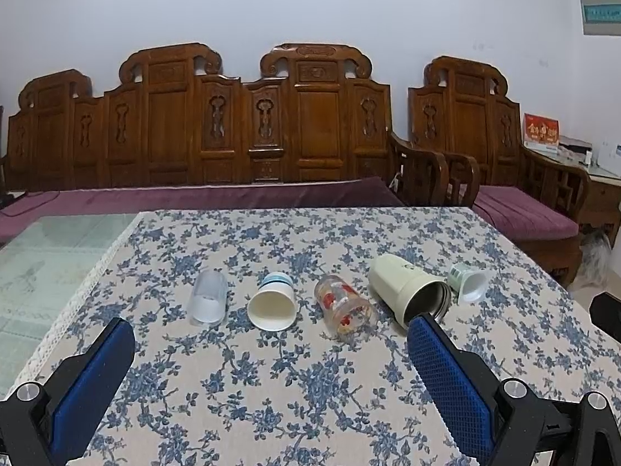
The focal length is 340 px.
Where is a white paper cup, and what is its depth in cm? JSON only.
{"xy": [271, 307], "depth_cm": 48.3}
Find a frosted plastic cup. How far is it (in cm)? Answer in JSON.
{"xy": [206, 310], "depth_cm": 50.0}
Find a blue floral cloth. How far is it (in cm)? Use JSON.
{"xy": [240, 442], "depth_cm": 31.4}
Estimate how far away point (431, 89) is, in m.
1.47
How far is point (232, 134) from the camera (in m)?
1.53
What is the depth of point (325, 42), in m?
1.44
